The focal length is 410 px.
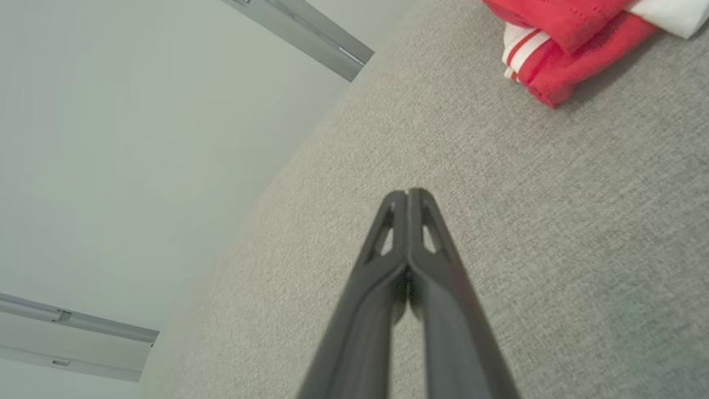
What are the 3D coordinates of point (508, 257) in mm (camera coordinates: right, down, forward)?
(63, 24, 166)

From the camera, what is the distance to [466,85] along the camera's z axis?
229 mm

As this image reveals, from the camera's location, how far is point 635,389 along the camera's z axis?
4.61 inches

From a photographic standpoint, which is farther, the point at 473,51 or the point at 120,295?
the point at 120,295

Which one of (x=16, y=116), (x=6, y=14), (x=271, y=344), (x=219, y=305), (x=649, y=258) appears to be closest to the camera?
(x=649, y=258)

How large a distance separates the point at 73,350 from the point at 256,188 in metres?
0.67

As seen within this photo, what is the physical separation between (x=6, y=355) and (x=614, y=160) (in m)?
1.31

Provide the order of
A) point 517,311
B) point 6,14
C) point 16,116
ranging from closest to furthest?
point 517,311
point 6,14
point 16,116

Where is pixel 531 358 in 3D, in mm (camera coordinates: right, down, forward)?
(64, 57, 145)

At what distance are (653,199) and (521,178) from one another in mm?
54

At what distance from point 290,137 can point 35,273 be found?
69.9 cm

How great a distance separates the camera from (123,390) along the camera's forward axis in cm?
113.4

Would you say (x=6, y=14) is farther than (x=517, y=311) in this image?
Yes

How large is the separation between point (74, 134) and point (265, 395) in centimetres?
69.9

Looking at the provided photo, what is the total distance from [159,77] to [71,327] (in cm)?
79.1

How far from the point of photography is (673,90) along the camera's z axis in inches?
5.21

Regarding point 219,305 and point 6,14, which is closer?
point 219,305

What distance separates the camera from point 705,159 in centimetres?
11.8

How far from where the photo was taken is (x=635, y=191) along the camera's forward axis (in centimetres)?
13.3

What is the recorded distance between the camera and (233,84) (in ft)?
2.41

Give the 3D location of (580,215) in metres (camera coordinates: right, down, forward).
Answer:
(0.084, 0.006, 0.146)

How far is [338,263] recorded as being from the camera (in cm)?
26.7

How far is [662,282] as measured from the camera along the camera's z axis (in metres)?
0.12
